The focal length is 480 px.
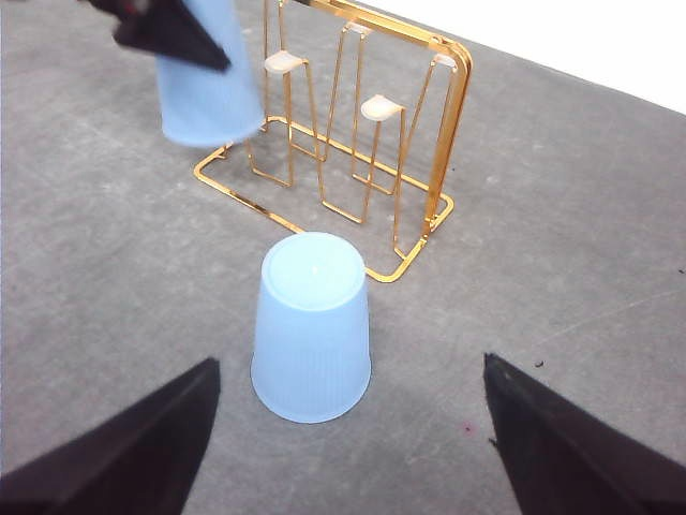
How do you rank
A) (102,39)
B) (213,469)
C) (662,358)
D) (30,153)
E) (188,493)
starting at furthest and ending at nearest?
(102,39), (30,153), (662,358), (213,469), (188,493)

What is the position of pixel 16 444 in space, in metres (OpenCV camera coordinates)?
(-0.204, 0.115, 0.295)

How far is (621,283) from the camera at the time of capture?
417 millimetres

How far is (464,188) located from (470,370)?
0.672 ft

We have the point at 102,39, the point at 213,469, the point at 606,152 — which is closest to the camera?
the point at 213,469

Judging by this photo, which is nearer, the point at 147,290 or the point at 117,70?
the point at 147,290

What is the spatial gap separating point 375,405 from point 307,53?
498 millimetres

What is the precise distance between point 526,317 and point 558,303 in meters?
0.034

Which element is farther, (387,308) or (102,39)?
(102,39)

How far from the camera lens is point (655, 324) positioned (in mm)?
390

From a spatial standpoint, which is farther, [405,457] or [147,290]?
[147,290]

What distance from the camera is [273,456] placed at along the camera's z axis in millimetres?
301

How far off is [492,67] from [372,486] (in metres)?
0.565

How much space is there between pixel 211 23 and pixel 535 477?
359 mm

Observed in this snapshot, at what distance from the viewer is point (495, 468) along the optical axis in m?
0.307

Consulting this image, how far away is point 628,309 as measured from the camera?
399 millimetres

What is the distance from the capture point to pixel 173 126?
0.407 m

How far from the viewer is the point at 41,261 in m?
0.389

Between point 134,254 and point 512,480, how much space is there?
1.200ft

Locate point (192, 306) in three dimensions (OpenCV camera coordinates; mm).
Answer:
(-122, 38, 371)

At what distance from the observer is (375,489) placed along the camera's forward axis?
293 mm

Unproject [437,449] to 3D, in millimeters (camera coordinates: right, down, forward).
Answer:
(55, 124, 313)

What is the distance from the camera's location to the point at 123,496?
8.0 centimetres
